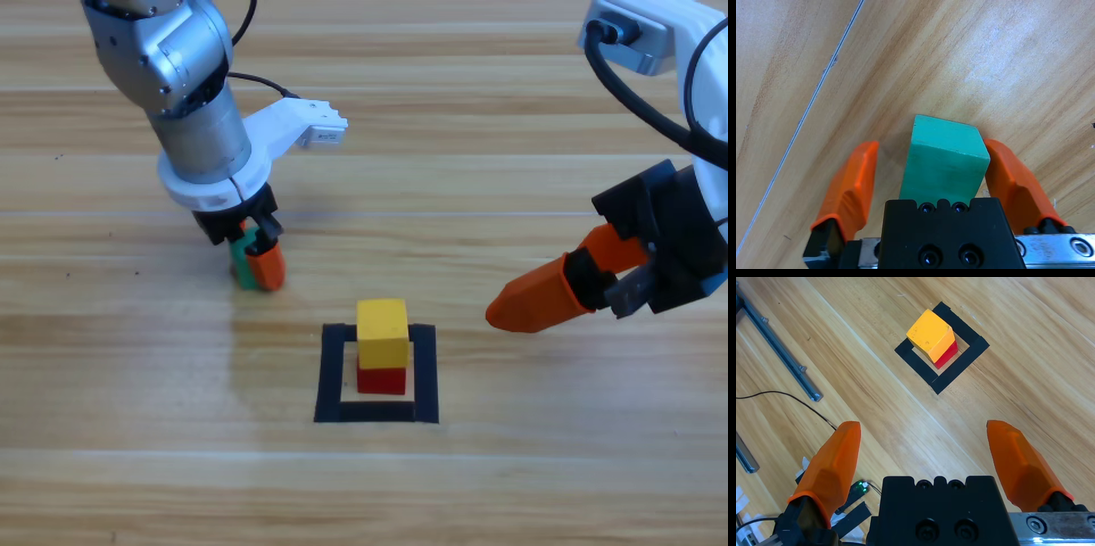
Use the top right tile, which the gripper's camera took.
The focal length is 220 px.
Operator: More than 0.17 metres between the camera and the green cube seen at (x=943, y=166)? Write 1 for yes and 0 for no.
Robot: 0
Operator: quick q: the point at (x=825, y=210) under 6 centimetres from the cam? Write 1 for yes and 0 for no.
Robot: 0
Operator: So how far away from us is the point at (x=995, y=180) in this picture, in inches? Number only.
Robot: 4.6
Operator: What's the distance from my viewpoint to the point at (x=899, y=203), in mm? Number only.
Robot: 80
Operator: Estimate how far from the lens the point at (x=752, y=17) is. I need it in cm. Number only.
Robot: 12.3
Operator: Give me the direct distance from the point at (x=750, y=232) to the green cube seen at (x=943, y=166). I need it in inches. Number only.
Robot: 8.2
